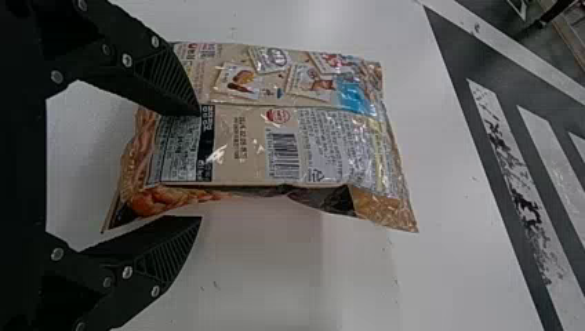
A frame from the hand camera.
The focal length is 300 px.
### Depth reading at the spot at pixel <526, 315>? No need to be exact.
1 foot.

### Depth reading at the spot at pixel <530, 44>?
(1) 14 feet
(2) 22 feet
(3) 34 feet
1

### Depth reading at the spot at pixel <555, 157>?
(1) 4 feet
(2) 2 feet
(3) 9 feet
3

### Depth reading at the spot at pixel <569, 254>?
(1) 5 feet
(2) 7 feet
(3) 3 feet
2

